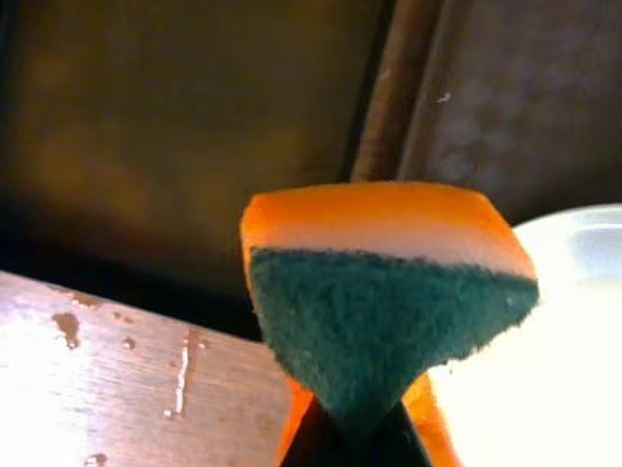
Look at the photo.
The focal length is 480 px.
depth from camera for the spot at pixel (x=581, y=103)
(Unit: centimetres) 21.6 centimetres
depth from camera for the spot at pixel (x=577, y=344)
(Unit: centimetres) 23.0 centimetres
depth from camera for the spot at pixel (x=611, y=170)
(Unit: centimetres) 21.8 centimetres
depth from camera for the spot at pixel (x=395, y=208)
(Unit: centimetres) 8.0 centimetres
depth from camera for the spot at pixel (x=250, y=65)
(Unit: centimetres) 23.4 centimetres
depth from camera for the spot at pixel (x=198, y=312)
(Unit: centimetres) 23.7 centimetres
